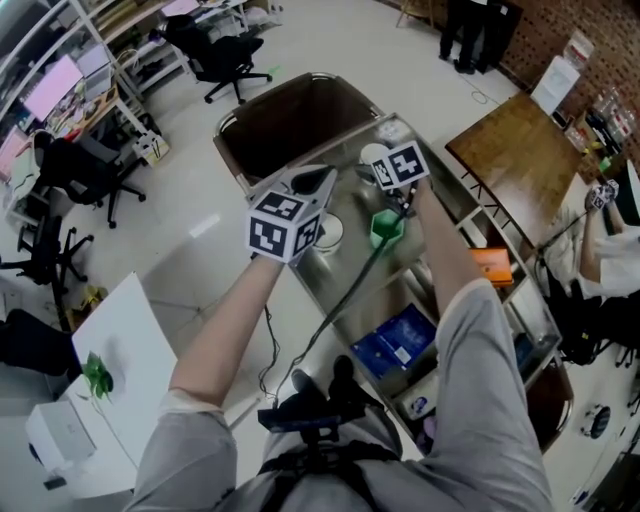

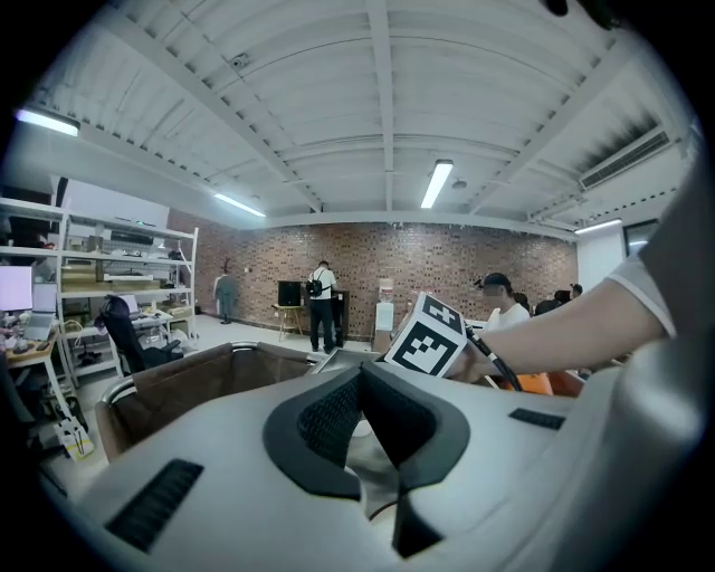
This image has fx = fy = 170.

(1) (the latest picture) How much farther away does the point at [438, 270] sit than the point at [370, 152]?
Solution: The point at [438, 270] sits 125cm further back.
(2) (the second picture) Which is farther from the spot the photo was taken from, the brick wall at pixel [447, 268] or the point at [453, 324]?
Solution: The brick wall at pixel [447, 268] is the farther one.
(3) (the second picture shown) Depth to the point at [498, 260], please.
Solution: Roughly 290cm.
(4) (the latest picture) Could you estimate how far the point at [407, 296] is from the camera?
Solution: Somewhere near 319cm.
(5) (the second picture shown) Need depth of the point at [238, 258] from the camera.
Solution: Around 376cm.
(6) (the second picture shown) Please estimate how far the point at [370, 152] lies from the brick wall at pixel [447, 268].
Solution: That's roughly 244cm.
